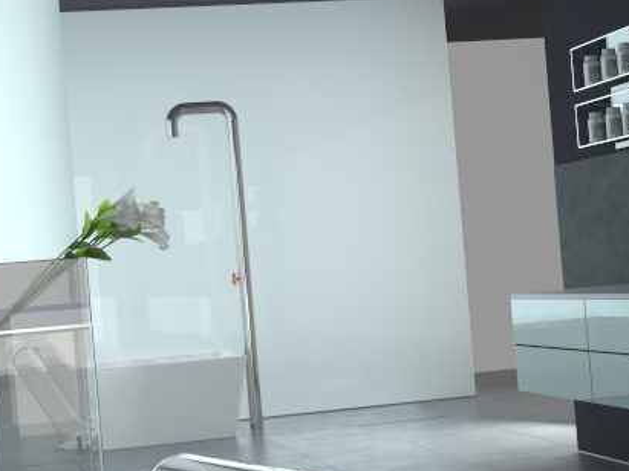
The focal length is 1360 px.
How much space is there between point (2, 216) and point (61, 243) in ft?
1.28

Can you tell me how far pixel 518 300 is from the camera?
780 cm

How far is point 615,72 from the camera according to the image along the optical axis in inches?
305

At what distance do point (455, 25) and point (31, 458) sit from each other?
8774 mm

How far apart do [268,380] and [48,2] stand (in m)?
5.12

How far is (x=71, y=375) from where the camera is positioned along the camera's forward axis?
7295 millimetres

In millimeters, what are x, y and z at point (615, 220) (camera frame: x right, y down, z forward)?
(1774, -83, 8161)

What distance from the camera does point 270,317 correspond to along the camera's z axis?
12.3 metres

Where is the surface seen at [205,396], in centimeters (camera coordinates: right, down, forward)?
(-88, 131, 1096)

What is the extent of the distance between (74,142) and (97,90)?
0.51m

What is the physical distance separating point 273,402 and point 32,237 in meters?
4.71

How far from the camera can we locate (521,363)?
25.7 feet

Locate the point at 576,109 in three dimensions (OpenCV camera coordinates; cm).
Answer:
(151, -73, 802)

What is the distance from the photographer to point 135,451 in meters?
10.5

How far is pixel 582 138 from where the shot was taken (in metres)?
8.02

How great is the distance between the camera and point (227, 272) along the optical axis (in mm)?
12251

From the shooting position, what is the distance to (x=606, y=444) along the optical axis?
27.9ft
